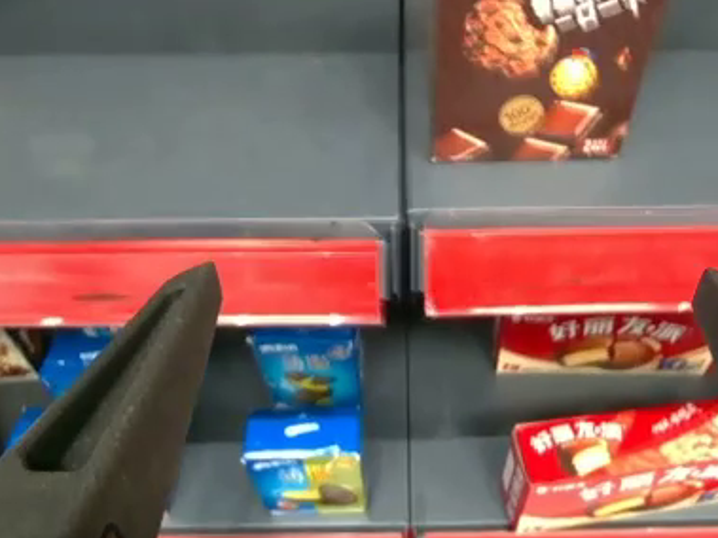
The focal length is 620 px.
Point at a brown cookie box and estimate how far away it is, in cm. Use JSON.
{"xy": [542, 50], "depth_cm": 26.3}
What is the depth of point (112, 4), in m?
0.404
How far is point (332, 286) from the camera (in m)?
0.291
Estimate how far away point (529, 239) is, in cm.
29.0
